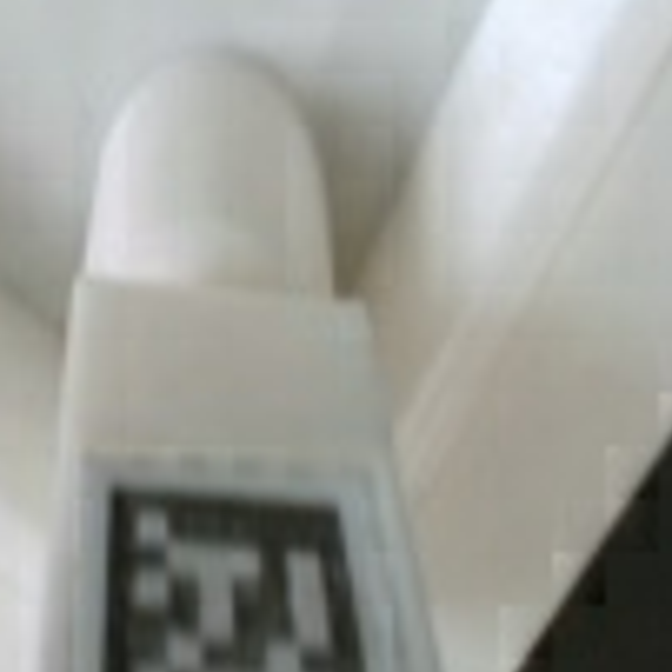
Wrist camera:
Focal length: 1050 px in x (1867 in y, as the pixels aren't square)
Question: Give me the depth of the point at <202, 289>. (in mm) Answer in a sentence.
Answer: From the lens, the point at <202, 289> is about 107 millimetres away.

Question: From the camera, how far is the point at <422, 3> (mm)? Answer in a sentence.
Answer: The z-distance from the camera to the point at <422, 3> is 134 millimetres.

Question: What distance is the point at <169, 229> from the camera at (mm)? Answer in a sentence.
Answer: The camera is separated from the point at <169, 229> by 114 millimetres.

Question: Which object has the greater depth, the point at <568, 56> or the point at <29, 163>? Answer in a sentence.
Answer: Depth comparison of the point at <568, 56> and the point at <29, 163>: the farther is the point at <29, 163>.

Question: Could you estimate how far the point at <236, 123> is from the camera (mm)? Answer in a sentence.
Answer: From where the picture was taken, the point at <236, 123> is about 126 millimetres away.

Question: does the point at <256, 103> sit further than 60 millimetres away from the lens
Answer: yes

